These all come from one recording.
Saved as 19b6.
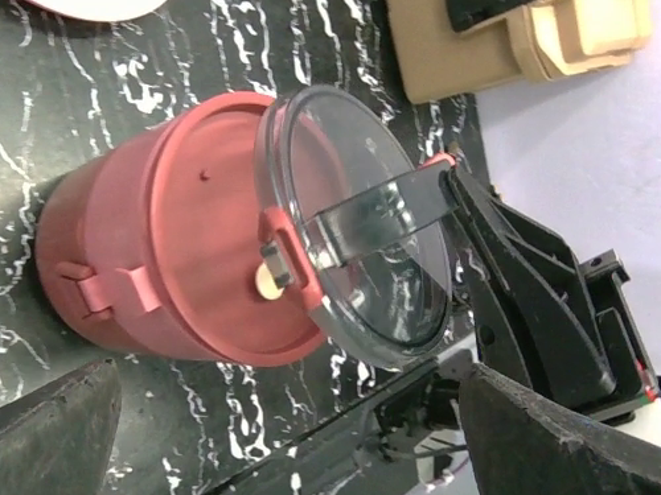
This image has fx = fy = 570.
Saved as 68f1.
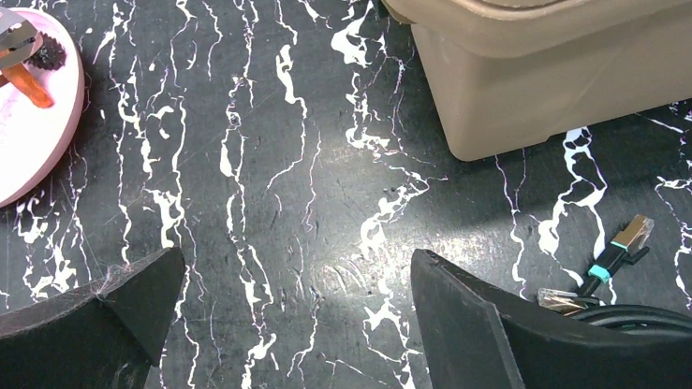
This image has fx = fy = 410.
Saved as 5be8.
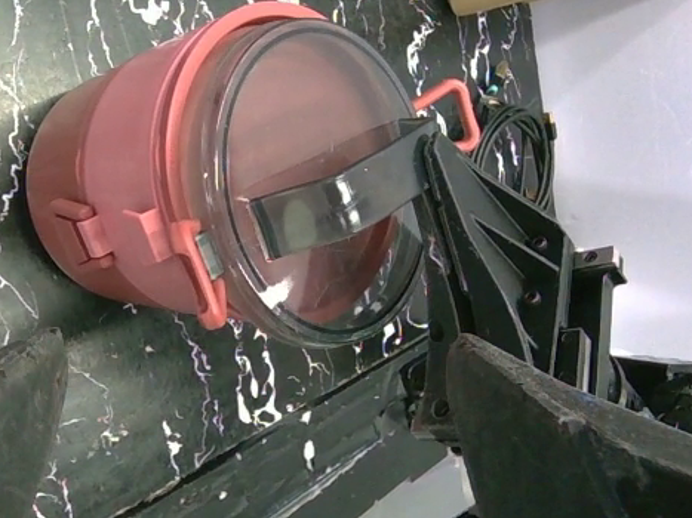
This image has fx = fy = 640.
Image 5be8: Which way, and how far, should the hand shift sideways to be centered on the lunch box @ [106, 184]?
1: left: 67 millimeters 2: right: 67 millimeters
1
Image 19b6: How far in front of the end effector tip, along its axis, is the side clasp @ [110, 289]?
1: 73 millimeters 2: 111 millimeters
2
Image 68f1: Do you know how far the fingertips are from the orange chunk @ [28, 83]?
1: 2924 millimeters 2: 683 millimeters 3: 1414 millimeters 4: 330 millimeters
4
